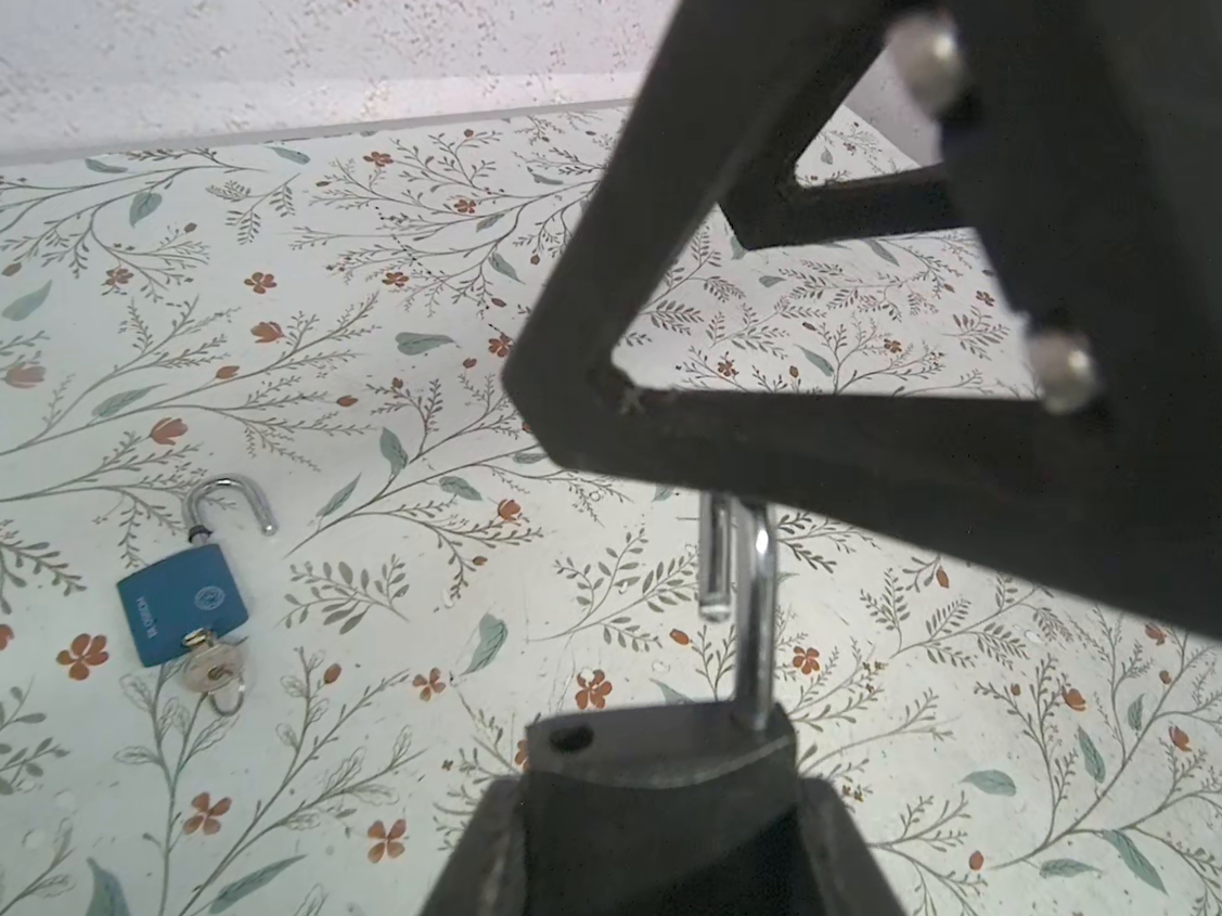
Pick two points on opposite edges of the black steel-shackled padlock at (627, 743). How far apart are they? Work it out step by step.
Actual span ≈ 3.2 cm
Opposite edges: (529, 747), (794, 738)
Apparent span = sqrt((794 - 529)^2 + (747 - 738)^2) = 265 px
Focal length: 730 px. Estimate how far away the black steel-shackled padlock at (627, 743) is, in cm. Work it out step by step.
Depth = focal length * actual span / apparent span = 730 * 3.2 / 265 = 8.8 cm
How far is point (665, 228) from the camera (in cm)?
6.7
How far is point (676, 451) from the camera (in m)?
0.082
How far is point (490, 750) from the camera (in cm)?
29.3
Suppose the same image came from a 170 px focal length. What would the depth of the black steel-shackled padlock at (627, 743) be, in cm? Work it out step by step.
Depth = focal length * actual span / apparent span = 170 * 3.2 / 265 = 2.1 cm
